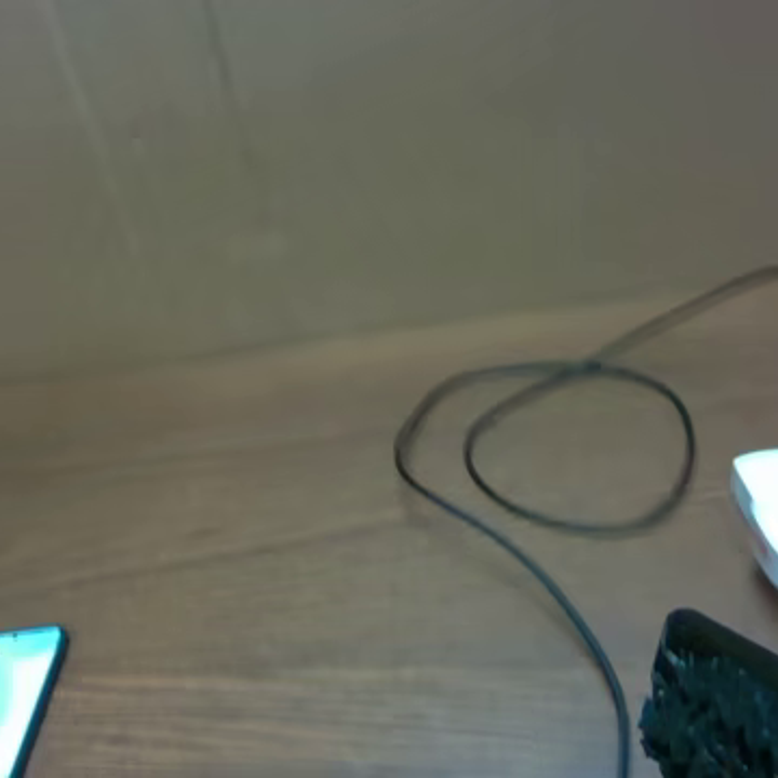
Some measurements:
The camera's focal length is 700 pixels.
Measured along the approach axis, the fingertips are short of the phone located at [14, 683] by 0.251 m.
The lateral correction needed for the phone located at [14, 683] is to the left.
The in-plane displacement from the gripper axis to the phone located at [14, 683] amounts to 0.195 m left and 0.285 m down.
